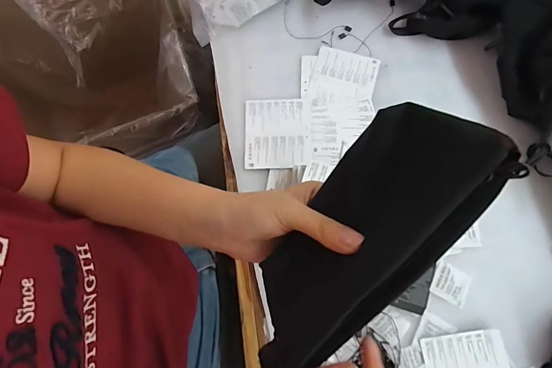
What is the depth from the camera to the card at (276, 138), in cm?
46.3
